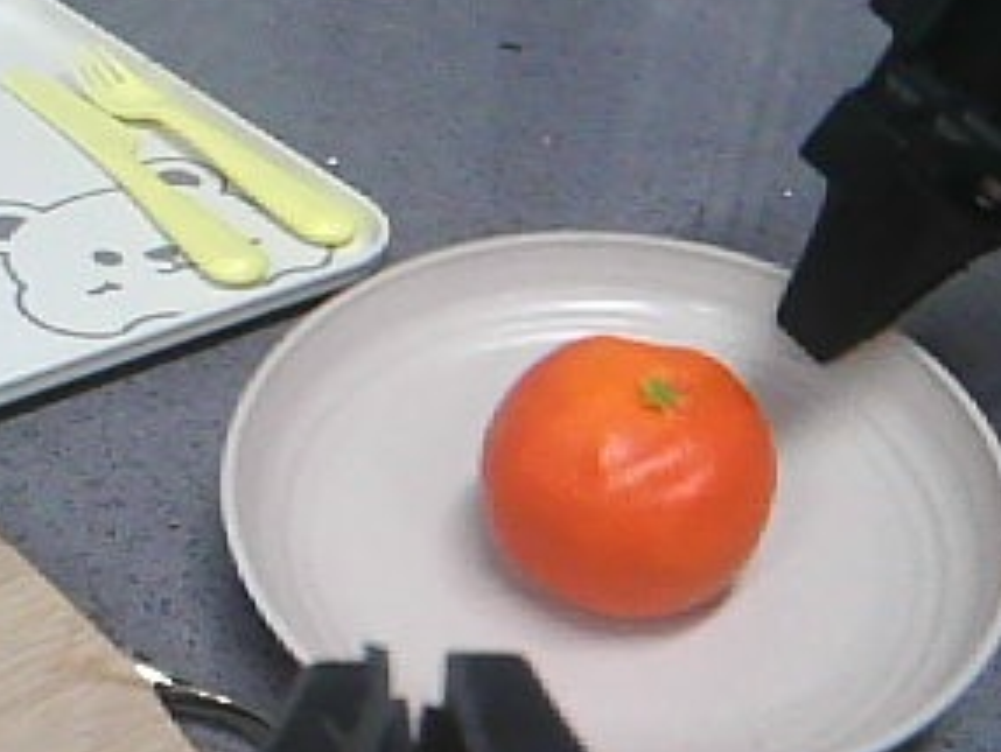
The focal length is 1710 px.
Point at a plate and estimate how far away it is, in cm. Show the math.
Location: (873, 606)
Edges: (273, 351), (988, 654)
Size in the image = √((988 − 273)² + (654 − 351)²) = 777 px
True size ≈ 19.8 cm
Distance from the camera = focal length × true size / size in the image = 1710 × 19.8 / 777 = 43.6 cm
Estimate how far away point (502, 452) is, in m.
0.421
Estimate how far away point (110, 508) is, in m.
0.457
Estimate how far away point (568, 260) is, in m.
0.521
